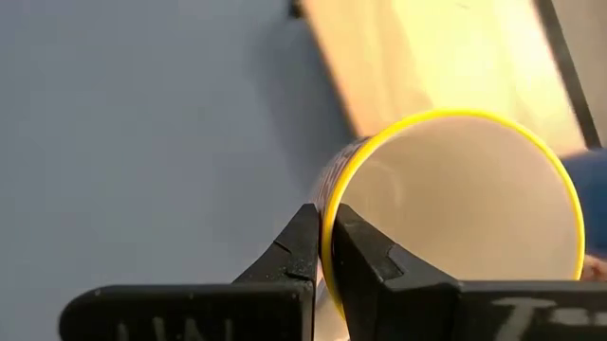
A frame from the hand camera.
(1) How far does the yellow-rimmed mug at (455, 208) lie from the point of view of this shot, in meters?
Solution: Around 0.132 meters.
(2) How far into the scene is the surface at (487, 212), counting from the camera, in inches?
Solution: 4.9 inches or so.
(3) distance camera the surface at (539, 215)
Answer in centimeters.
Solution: About 11.4 centimeters.
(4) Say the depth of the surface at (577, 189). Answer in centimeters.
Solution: 20.5 centimeters, roughly.
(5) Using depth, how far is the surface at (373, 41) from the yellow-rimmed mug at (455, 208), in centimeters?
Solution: Straight line: 16.7 centimeters.
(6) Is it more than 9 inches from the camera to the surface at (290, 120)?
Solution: yes
